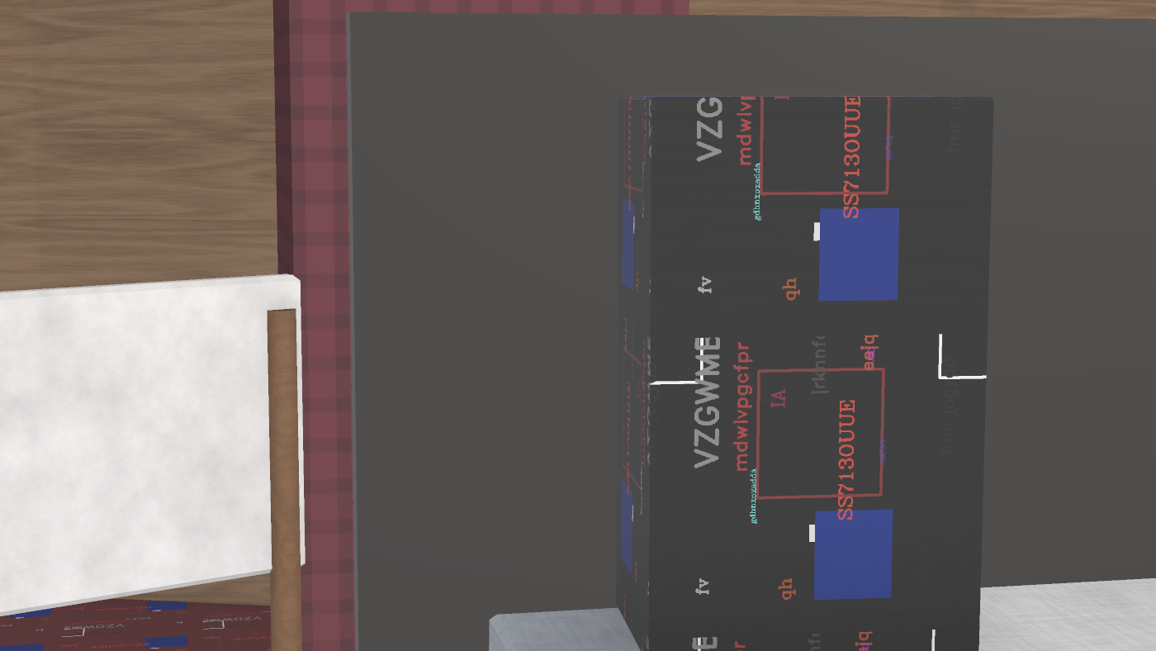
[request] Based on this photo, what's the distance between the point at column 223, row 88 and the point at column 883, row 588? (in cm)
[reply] 329.4
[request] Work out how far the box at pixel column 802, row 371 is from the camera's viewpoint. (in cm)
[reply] 51.2
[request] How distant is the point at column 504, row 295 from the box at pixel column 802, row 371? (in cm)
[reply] 40.2
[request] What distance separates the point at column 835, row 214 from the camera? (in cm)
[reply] 50.8
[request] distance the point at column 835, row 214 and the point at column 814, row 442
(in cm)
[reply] 6.1
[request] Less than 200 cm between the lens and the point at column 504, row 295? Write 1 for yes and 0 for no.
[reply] 1
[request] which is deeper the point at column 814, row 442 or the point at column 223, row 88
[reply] point at column 223, row 88
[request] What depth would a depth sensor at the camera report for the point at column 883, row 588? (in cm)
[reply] 52.2
